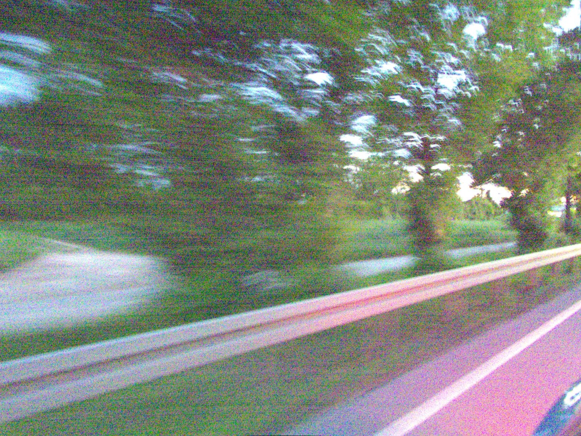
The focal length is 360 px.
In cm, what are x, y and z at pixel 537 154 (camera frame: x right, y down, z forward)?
(1030, -257, 1516)

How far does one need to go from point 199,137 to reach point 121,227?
1811 mm

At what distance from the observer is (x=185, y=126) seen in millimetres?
5615

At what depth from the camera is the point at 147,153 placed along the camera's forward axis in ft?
16.9

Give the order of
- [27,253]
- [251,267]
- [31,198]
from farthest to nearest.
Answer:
1. [27,253]
2. [251,267]
3. [31,198]

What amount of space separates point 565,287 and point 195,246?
25.7 feet

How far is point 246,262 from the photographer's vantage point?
228 inches

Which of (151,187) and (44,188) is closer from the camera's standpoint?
(44,188)

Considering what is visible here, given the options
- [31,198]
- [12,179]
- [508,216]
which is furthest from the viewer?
[508,216]

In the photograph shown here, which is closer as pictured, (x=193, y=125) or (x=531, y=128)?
(x=193, y=125)

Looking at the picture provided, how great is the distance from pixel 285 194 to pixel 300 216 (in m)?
0.50

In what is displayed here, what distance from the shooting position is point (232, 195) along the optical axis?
6.26 m

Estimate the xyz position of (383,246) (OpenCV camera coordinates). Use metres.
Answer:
(5.21, 1.55, 20.35)

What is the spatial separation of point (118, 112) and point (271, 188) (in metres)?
2.65

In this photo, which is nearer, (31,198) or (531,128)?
(31,198)

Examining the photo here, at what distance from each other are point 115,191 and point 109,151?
84cm

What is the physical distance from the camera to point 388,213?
196ft

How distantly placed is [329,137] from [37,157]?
5.21 meters

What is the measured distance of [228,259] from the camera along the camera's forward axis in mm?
6166

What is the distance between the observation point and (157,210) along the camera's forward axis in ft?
18.3

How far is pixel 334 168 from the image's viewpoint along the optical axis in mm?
7744

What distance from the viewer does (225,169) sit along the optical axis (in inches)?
228

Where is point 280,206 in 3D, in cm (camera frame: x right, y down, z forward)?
(-20, -21, 714)
